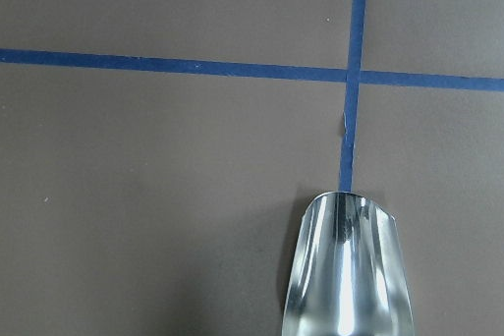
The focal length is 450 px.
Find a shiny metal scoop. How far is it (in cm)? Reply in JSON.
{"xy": [347, 307], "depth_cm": 33.3}
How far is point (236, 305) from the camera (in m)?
0.354
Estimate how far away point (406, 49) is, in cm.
34.8
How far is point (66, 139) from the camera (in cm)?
33.7
